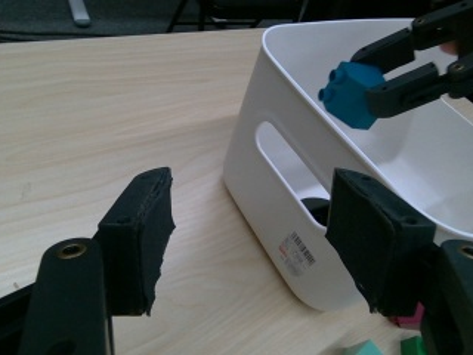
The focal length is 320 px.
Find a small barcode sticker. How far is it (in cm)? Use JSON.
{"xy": [294, 255], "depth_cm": 23.2}
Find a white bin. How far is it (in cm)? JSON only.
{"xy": [463, 175], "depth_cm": 34.2}
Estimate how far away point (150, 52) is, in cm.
42.5
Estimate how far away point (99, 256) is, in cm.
7.1
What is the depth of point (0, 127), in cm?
29.7
